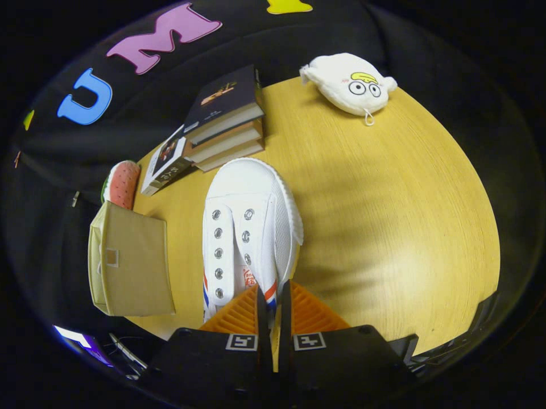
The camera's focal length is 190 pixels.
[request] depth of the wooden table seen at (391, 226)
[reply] 8.7in.
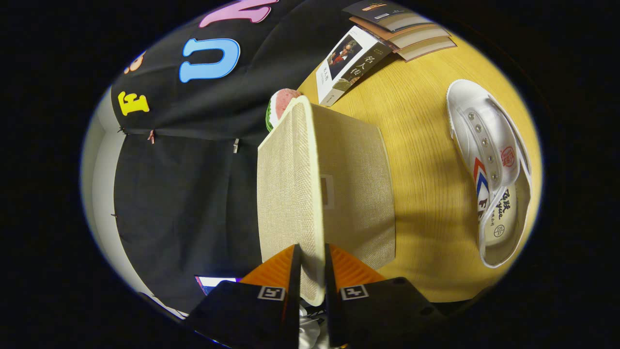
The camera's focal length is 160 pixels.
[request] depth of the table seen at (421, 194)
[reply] 7.9in.
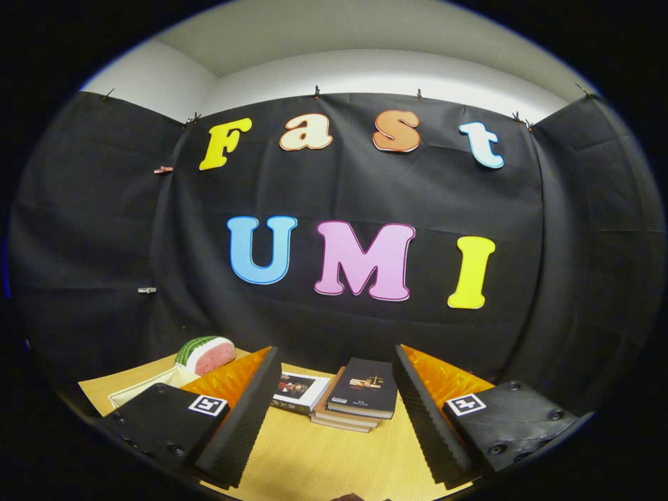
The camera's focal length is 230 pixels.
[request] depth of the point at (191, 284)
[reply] 40.2in.
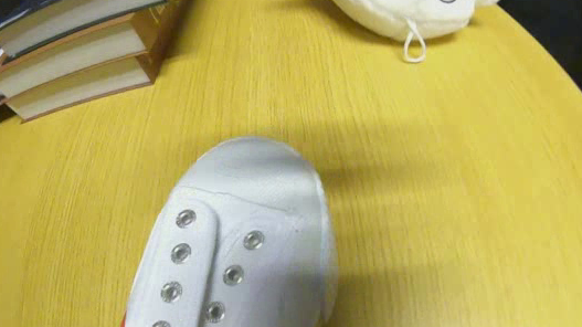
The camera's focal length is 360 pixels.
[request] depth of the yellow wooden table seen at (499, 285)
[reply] 6.4in.
